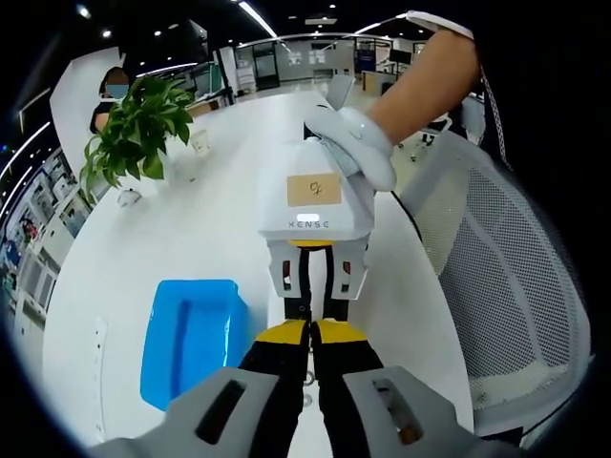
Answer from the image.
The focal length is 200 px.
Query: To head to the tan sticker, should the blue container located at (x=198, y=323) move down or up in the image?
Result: up
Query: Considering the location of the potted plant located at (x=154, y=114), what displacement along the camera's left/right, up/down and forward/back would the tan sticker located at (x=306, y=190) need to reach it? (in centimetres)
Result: left 35.8 centimeters, then up 24.9 centimeters, then forward 21.1 centimeters
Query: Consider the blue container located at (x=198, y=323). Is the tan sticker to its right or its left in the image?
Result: right
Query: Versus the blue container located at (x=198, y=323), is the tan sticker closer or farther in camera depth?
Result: closer
